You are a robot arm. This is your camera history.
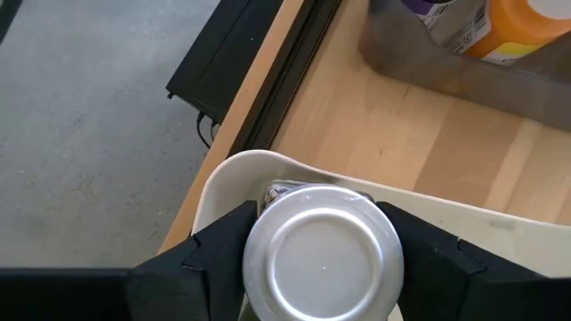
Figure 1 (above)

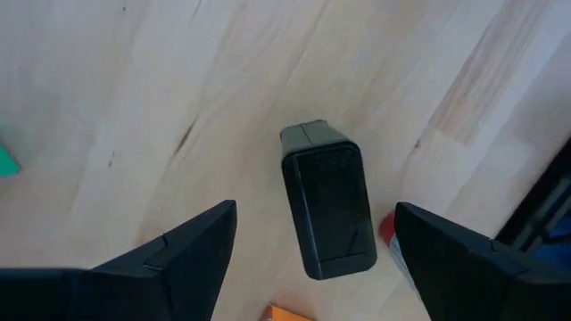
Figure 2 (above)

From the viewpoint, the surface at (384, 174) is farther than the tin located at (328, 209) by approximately 84 mm.
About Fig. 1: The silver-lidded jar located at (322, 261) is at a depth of 76 mm.
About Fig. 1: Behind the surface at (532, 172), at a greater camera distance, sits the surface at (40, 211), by 877 mm.
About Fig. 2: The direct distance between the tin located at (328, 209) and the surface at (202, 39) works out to 130 mm.
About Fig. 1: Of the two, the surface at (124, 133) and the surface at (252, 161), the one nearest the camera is the surface at (252, 161).
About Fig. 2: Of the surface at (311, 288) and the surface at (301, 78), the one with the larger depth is the surface at (311, 288).
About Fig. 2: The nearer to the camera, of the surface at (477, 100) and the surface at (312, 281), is the surface at (477, 100).
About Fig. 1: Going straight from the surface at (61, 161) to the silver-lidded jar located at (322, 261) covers 1325 mm.
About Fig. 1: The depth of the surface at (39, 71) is 1105 mm.
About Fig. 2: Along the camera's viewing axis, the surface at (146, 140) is 188 mm out.
